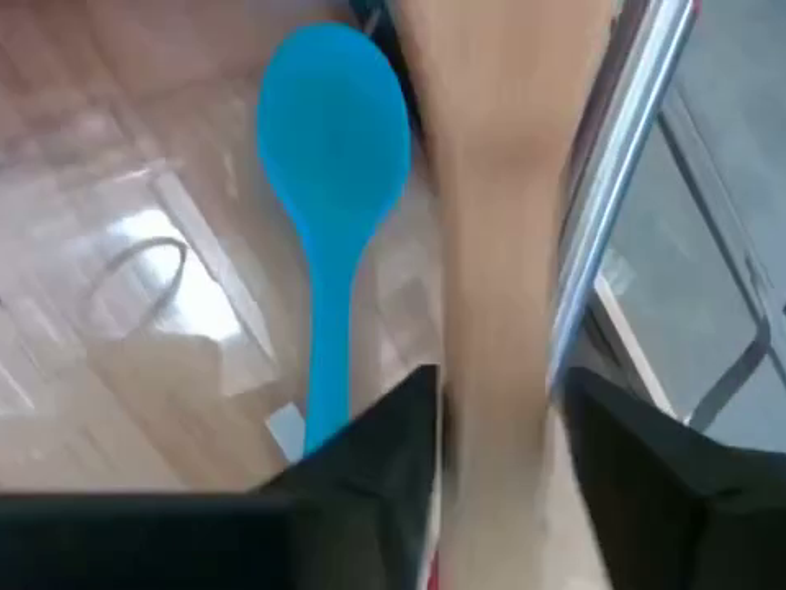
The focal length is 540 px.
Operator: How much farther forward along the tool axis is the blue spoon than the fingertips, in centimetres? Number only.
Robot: 6.3
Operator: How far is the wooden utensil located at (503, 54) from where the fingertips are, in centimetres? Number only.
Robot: 6.2
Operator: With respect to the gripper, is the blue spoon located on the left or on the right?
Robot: left
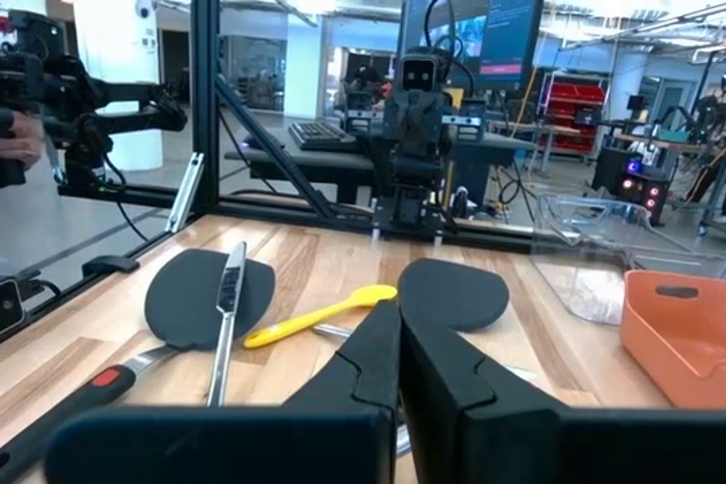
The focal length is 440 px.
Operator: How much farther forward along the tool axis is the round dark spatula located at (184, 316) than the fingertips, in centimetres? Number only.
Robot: 26.7
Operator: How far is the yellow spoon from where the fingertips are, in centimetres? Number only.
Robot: 35.1
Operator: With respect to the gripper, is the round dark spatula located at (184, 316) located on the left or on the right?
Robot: left
